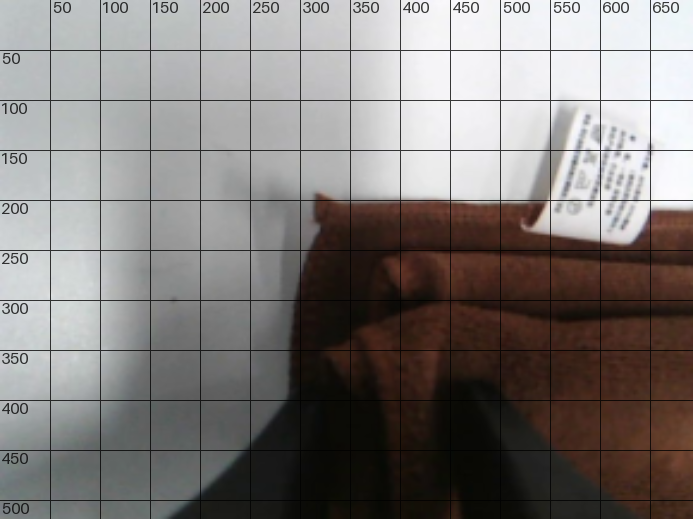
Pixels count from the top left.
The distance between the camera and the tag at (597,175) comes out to 135 millimeters.
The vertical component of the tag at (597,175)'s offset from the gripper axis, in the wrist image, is 44 millimeters up.
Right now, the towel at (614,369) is 47 millimeters from the gripper tips.
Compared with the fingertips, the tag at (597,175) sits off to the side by 46 millimeters to the right.
